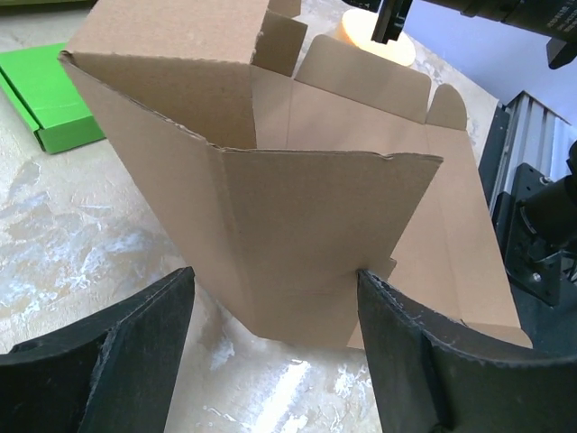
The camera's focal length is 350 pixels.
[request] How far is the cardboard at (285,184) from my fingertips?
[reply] Approx. 0.055 metres.
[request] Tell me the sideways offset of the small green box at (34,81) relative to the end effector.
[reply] Left 0.186 metres.
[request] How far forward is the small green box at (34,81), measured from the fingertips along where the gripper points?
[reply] Approx. 0.173 metres.
